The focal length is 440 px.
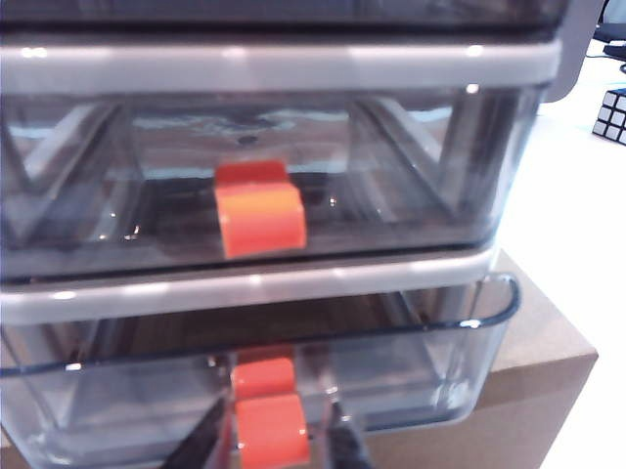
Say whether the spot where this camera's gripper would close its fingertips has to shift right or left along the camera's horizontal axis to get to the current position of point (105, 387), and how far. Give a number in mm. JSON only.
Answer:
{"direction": "left", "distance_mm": 46}

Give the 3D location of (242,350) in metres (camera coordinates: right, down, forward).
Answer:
(-0.021, 0.030, 0.116)

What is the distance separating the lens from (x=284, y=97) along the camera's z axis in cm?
8.8

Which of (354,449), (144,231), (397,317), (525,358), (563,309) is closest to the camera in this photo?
(354,449)

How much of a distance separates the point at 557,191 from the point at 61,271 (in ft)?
1.644

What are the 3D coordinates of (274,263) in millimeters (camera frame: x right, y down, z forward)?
(-12, 7, 111)

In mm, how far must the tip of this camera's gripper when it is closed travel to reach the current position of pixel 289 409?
12

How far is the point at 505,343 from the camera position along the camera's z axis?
16.8 cm

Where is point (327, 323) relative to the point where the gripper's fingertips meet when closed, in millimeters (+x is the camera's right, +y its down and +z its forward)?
(11, -14, 27)

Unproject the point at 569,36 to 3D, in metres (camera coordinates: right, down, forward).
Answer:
(0.343, -0.275, 0.615)

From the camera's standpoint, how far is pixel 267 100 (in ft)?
0.285

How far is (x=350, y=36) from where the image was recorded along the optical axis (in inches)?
3.36

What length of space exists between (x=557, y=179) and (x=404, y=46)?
494mm

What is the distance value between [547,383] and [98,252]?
158 mm

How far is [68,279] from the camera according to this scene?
10.2 centimetres

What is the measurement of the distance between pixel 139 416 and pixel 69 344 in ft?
0.088

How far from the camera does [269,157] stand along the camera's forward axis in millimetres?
98

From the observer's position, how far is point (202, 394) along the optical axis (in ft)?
0.391

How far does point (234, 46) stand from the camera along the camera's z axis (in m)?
0.079

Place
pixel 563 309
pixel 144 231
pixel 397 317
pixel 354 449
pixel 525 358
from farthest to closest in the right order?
pixel 563 309 > pixel 525 358 > pixel 397 317 > pixel 144 231 > pixel 354 449

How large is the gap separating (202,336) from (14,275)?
0.148 ft

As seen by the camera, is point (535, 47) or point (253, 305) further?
point (253, 305)

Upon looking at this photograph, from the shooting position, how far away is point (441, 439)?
0.171 m

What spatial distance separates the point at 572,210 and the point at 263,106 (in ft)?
1.455

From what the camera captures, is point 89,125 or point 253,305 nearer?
point 89,125

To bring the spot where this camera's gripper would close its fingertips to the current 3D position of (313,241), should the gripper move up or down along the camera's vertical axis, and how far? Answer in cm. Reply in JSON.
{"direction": "up", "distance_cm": 3.6}
